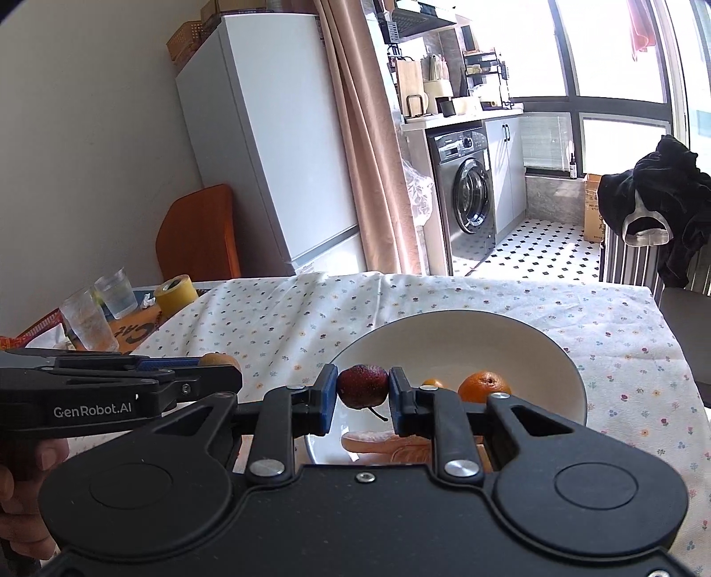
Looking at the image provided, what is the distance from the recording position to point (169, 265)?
1170mm

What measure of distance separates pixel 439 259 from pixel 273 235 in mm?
930

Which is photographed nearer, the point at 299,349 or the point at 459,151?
the point at 299,349

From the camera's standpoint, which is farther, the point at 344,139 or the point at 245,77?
the point at 344,139

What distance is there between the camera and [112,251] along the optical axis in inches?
40.67

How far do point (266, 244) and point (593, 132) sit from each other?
2418 millimetres

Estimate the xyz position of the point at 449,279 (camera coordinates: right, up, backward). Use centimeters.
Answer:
(11.2, 1.8, -43.6)

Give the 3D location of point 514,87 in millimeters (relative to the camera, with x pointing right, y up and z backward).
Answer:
(1179, 1629, -2065)

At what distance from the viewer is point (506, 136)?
6.483 ft

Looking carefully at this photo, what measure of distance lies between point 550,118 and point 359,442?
8.957 feet

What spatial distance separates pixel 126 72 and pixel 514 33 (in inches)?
102.53

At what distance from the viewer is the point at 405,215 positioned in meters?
1.293

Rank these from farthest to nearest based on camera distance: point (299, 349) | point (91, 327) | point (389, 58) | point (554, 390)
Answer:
point (389, 58)
point (91, 327)
point (299, 349)
point (554, 390)

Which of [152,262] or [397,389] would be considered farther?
[152,262]

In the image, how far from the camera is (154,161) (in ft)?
3.551

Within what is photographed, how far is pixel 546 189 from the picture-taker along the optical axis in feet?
7.478

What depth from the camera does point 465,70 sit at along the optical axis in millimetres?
2135

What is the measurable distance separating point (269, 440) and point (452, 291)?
14.51 inches

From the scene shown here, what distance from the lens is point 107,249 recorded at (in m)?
1.013

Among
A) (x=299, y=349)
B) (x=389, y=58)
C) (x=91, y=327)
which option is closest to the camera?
(x=299, y=349)

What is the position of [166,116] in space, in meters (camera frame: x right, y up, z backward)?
(-0.832, 0.737, -1.060)

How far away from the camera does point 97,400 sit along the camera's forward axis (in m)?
0.083

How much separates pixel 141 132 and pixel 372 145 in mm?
954
